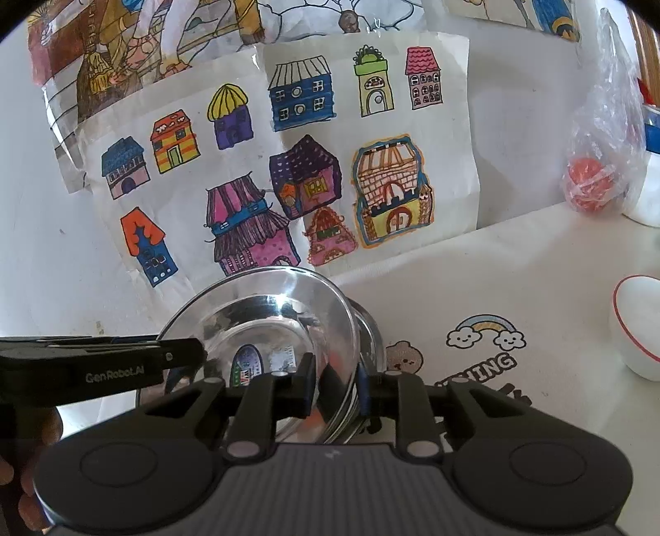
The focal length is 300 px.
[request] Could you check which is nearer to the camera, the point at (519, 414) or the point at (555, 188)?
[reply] the point at (519, 414)
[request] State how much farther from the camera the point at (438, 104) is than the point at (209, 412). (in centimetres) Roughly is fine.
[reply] about 18 centimetres
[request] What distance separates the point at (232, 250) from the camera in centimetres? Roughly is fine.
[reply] about 28 centimetres
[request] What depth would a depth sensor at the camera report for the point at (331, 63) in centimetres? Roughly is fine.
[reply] about 21 centimetres
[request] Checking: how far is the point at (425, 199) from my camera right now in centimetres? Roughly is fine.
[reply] about 30 centimetres
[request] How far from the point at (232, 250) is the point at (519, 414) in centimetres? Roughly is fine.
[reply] about 27 centimetres
